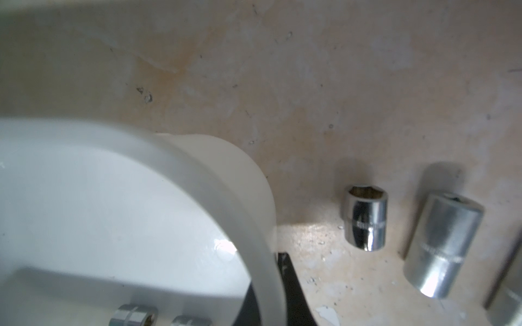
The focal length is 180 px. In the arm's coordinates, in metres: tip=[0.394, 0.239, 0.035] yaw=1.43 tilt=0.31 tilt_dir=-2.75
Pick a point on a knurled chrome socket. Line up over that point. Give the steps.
Knurled chrome socket: at (365, 204)
Spot straight below the gripper: (274, 237)
Offset right in the picture ≈ 0.045 m
Offset up in the picture ≈ 0.034 m
Picture right, in the arm's axes = (cos(yaw), sin(yaw)) = (cos(1.43), sin(1.43)) = (0.140, 0.990)
Picture up, in the arm's axes = (-sin(yaw), cos(yaw)) = (-0.990, 0.140)
Move = offset right · picture right + offset up · picture up = 0.045 · (0.140, 0.990) + 0.034 · (-0.990, 0.140) = (-0.027, 0.049) m
Goal = tip + move = (0.394, 0.239) + (-0.027, 0.049) = (0.367, 0.288) m
Length of the move = √((-0.027)² + 0.049²) = 0.056 m
Lined up already (within 0.02 m)? 0.056 ≥ 0.02, so no
